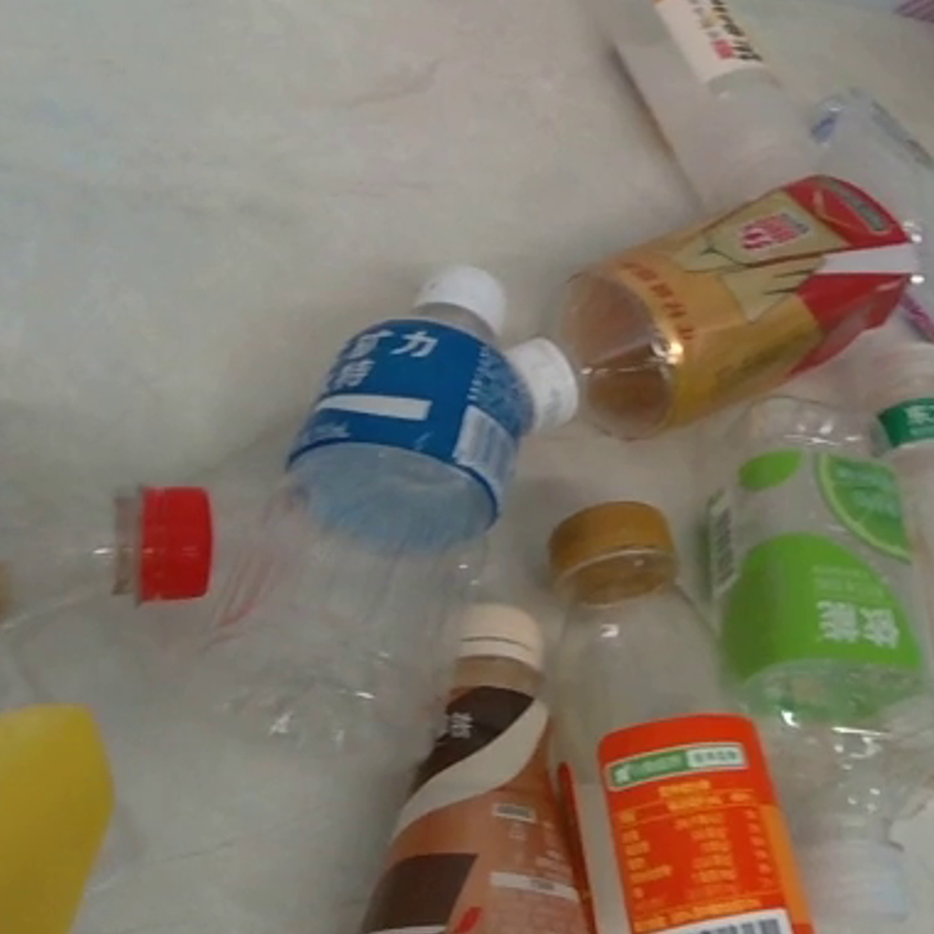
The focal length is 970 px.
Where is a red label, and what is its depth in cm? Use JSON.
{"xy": [706, 866], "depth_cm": 22.9}
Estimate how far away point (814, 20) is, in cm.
59.4
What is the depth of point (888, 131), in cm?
45.3
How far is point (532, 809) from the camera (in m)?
0.240
